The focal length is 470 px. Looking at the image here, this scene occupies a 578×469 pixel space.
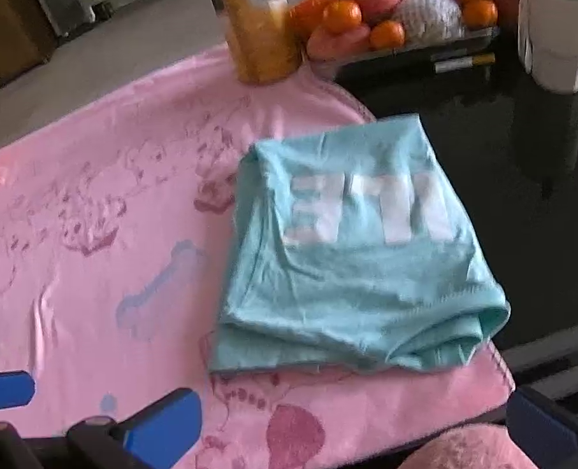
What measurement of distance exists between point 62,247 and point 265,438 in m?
0.36

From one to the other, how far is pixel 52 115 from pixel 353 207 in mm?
1728

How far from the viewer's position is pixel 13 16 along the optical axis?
6.329 ft

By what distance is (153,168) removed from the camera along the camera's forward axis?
581 millimetres

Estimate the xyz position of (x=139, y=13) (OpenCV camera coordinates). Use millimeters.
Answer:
(-795, -1146, 2188)

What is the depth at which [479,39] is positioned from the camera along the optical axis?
537 millimetres

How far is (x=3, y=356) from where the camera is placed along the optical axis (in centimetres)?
45.8

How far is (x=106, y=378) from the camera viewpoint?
1.323 feet

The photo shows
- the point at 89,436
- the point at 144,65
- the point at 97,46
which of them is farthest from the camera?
the point at 97,46

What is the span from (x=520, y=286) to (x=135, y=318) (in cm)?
34.8

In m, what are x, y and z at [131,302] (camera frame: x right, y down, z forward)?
(-0.158, 0.064, 0.451)

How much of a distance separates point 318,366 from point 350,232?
12.0cm

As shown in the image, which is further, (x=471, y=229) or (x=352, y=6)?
(x=352, y=6)

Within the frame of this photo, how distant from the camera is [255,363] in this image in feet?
1.16

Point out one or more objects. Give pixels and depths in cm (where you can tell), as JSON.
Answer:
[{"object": "black glass table", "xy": [571, 171]}, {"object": "pink dog-print blanket", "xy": [80, 247], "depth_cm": 52.8}, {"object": "white cup", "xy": [564, 25], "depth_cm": 41.4}, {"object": "teal T-shirt", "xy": [354, 247], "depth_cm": 39.5}, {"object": "fruit tray", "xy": [399, 12], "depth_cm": 54.0}]

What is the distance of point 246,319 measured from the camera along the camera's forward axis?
373mm

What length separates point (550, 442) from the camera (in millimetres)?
90

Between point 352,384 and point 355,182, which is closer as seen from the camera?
point 352,384
